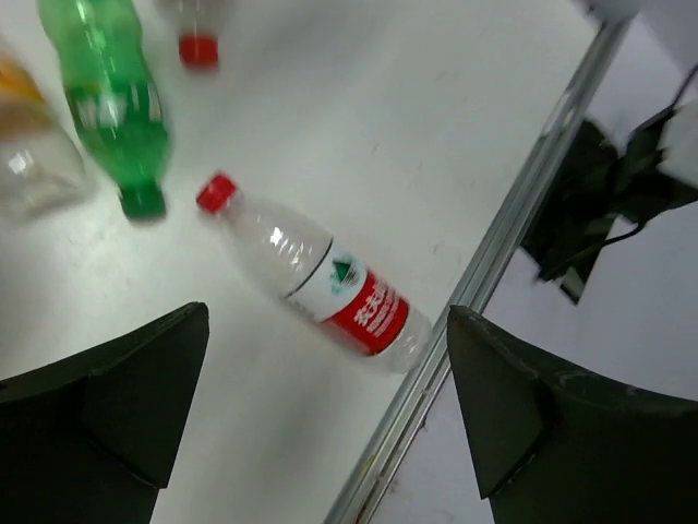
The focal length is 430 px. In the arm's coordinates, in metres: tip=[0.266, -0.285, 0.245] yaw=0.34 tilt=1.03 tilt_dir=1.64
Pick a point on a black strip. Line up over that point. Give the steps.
Black strip: at (309, 277)
Going straight down, the gripper lands at: (226, 308)
Error right in the picture: about 0.053 m
Error up in the picture: about 0.023 m
Picture right, in the arm's axes = (cos(yaw), sin(yaw)) = (cos(0.34), sin(0.34)) = (0.943, 0.333)
Picture up, in the arm's axes = (-sin(yaw), cos(yaw)) = (-0.333, 0.943)
Move = error right * picture right + error up * picture up = 0.053 * (0.943, 0.333) + 0.023 * (-0.333, 0.943) = (0.042, 0.039) m
Target = tip + move = (0.266, -0.285) + (0.042, 0.039) = (0.308, -0.246) m
Length of the move = sqrt(0.042^2 + 0.039^2) = 0.057 m
Lined up before the move (within 0.02 m)? 0.057 >= 0.02, so no
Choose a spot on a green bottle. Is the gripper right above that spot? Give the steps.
Green bottle: at (95, 35)
Going straight down, the gripper lands at: (226, 308)
Error right in the picture: about -0.099 m
Error up in the picture: about 0.178 m
Picture right, in the arm's axes = (cos(yaw), sin(yaw)) = (cos(0.34), sin(0.34)) = (0.943, 0.333)
Picture up, in the arm's axes = (-sin(yaw), cos(yaw)) = (-0.333, 0.943)
Move = error right * picture right + error up * picture up = -0.099 * (0.943, 0.333) + 0.178 * (-0.333, 0.943) = (-0.153, 0.135) m
Target = tip + move = (0.266, -0.285) + (-0.153, 0.135) = (0.113, -0.150) m
Length of the move = sqrt((-0.153)^2 + 0.135^2) = 0.204 m
Lined up (within 0.02 m)? 0.204 >= 0.02, so no
